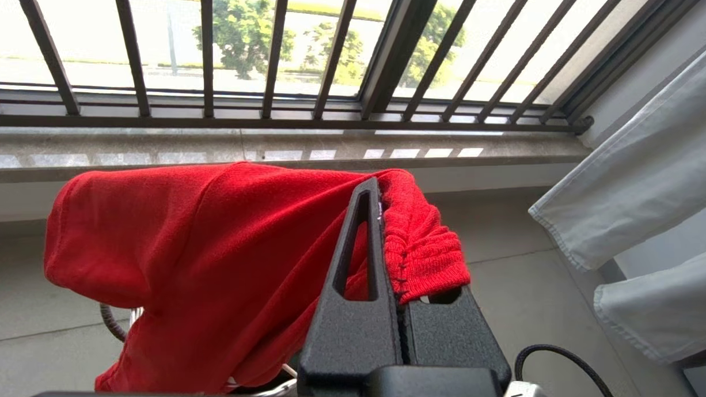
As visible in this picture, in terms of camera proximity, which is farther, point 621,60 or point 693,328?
point 621,60

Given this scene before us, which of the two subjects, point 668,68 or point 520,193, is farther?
point 520,193

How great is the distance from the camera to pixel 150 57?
0.746 metres

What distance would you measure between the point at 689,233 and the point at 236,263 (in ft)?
4.493

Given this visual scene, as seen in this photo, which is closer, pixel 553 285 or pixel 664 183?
pixel 664 183

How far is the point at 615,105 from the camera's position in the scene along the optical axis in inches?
46.12

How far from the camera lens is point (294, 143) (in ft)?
3.141

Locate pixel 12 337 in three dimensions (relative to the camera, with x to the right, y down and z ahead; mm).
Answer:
(-729, 297, 786)

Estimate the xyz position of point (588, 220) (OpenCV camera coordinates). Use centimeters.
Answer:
(49.5, 4.6, 78.2)

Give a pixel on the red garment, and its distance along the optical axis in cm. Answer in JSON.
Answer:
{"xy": [212, 242], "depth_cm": 17.7}

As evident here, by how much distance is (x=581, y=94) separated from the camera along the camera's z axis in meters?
1.212

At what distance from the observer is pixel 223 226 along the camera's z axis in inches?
6.89

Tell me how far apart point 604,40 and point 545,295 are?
2.644 feet

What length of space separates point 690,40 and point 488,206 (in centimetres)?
72.0

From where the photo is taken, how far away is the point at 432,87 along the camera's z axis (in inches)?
41.07

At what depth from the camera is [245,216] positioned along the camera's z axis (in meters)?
0.174

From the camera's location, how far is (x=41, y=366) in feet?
2.531

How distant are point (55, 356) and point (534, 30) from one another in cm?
136.0
